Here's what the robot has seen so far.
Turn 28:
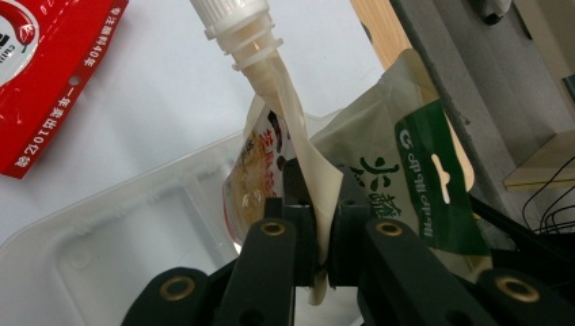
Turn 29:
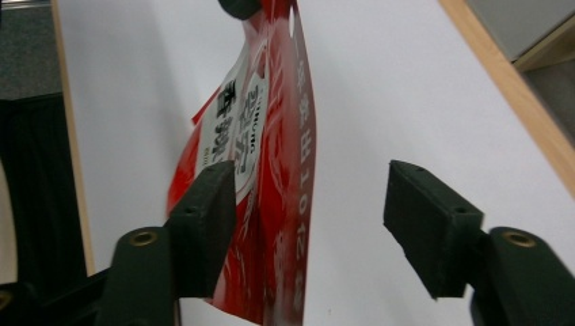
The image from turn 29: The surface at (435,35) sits 16.4 in from the camera.
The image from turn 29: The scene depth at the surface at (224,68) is 12.7 in.
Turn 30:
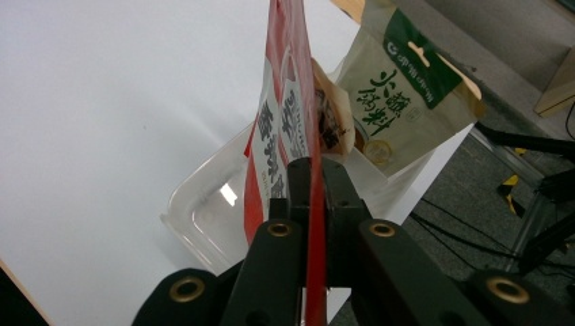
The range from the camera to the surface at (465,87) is 7.8 in.
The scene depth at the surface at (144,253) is 10.8 in.
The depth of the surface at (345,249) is 3.1 in.
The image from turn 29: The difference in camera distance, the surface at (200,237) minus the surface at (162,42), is -9.8 in.
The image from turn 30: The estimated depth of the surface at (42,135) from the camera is 11.6 in.
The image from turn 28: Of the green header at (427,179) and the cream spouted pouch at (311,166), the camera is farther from the green header.
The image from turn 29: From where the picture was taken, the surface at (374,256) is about 10.8 in away.
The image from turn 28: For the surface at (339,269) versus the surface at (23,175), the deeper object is the surface at (23,175).
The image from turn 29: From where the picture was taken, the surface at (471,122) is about 14.3 in away.
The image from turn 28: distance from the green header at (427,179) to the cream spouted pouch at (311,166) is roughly 3.8 in
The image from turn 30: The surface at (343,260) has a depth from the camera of 3.1 in.
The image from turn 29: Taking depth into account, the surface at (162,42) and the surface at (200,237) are 12.3 in apart.
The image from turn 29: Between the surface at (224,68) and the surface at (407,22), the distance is 10.8 in.
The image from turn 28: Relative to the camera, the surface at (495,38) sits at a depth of 59.0 in.
